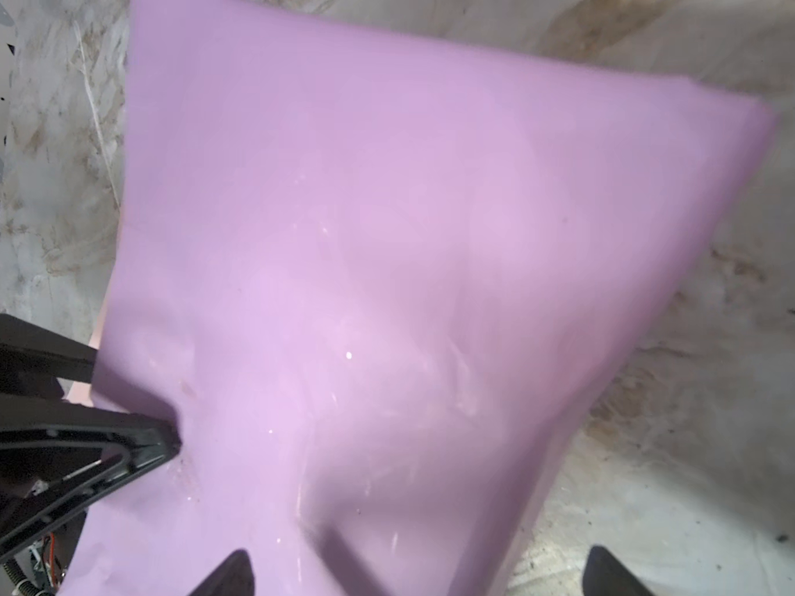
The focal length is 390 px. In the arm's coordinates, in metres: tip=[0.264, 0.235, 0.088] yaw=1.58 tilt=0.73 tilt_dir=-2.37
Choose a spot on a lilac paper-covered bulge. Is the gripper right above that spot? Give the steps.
Lilac paper-covered bulge: at (417, 226)
Going straight down, the gripper lands at: (414, 569)
Offset right in the image ≈ 0.013 m
Offset up in the image ≈ 0.071 m
Image right, in the arm's axes = (cos(yaw), sin(yaw)) = (cos(1.58), sin(1.58)) = (-0.009, 1.000)
Image up, in the arm's axes = (-sin(yaw), cos(yaw)) = (-1.000, -0.009)
Move = offset right * image right + offset up * image up = 0.013 * (-0.009, 1.000) + 0.071 * (-1.000, -0.009) = (-0.071, 0.012) m
Target = tip + move = (0.264, 0.235) + (-0.071, 0.012) = (0.193, 0.247) m
Length of the move = sqrt((-0.071)^2 + 0.012^2) = 0.072 m
Lined up (within 0.02 m)? 0.072 >= 0.02, so no
